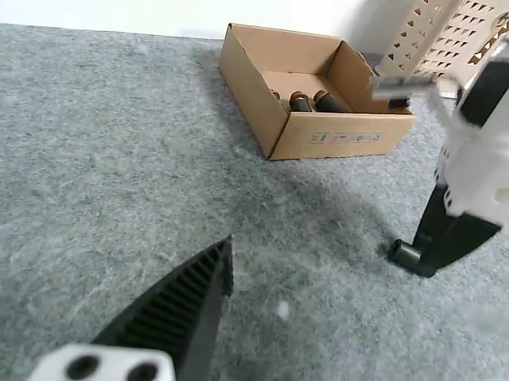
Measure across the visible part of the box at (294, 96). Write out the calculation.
Physical size ~ 18.3 cm
Endpoints: (230, 88), (408, 111)
Apparent size = sqrt((408 - 230)**2 + (111 - 88)**2) = 179 px
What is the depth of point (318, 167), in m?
0.335
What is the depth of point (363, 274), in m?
0.265
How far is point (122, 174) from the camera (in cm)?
26.0
